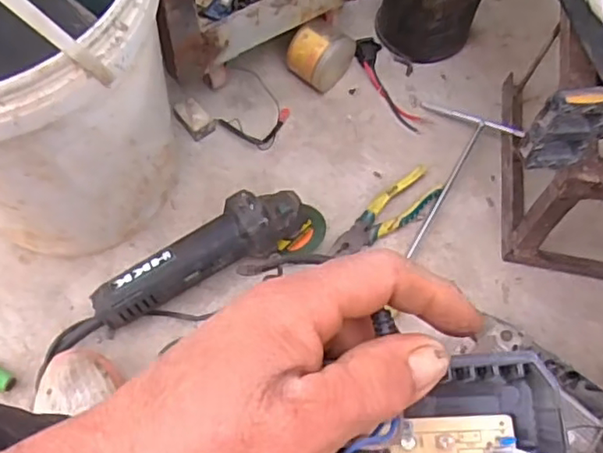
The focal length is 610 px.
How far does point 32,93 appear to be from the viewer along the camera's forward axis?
456 millimetres

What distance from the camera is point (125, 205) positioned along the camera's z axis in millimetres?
695

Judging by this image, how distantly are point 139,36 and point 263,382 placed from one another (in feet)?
1.342

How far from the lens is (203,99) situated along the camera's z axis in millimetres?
861

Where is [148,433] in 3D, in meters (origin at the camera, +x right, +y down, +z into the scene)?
(-0.048, 0.064, 0.187)

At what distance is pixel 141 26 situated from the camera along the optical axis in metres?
0.513

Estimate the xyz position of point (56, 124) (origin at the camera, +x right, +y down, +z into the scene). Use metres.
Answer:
(-0.206, -0.086, 0.504)

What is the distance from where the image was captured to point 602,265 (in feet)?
2.591

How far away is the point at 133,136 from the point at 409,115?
414 millimetres

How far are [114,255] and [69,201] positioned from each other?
0.536 ft

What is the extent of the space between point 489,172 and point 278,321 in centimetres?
69.4

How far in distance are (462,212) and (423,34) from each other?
248 mm

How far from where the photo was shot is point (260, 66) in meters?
0.871

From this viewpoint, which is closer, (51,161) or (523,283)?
(51,161)

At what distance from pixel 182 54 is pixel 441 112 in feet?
1.214

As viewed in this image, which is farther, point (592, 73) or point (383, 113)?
point (383, 113)

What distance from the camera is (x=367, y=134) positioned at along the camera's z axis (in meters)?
0.850

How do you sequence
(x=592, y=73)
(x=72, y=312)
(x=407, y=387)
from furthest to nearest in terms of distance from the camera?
(x=72, y=312), (x=592, y=73), (x=407, y=387)

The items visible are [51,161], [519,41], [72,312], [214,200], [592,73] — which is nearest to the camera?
[51,161]

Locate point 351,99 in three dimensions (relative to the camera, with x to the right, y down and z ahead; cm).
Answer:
(7.0, -18.0, 86.7)

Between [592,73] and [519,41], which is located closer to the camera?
[592,73]

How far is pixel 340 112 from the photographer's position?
860mm

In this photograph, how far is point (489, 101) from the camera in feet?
2.872
